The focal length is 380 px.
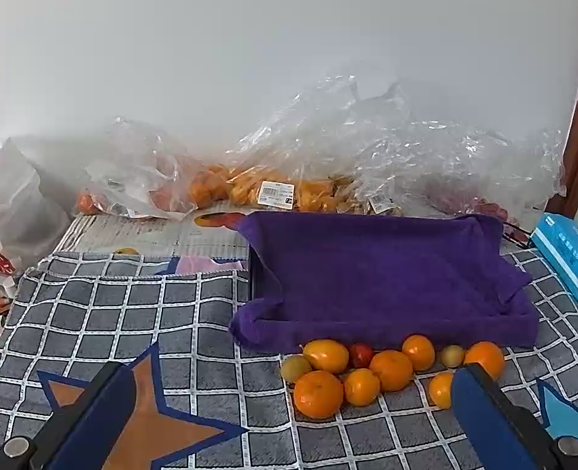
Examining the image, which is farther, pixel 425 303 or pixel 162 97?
pixel 162 97

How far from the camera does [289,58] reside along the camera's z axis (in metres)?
0.557

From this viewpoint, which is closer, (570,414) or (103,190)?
(570,414)

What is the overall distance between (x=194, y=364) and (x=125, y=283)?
15.1 cm

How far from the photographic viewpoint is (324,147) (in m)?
0.573

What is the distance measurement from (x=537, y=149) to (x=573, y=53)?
25.7cm

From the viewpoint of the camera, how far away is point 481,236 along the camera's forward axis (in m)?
0.492

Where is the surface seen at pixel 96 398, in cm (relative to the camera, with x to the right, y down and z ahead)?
(-5.0, 4.1, 8.2)

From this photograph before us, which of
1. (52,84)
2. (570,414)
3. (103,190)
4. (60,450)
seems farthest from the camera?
(52,84)

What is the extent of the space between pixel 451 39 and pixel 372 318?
0.492m

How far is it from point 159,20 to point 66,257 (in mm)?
385

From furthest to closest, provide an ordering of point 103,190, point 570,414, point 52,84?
point 52,84
point 103,190
point 570,414

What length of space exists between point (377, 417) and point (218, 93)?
51.7 cm

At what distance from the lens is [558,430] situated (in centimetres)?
26.2

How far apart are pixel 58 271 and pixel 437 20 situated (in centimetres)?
68.2

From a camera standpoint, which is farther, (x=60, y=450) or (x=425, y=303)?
(x=425, y=303)

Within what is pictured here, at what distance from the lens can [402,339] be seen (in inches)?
13.55

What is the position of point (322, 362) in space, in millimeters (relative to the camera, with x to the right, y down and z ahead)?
(30, 111, 319)

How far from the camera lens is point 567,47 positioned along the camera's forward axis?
1.774 ft

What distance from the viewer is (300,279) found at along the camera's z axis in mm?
438

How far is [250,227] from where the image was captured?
464 millimetres

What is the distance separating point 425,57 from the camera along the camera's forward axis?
1.846ft

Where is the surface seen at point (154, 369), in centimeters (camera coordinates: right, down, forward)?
(-12.2, 11.9, 31.1)
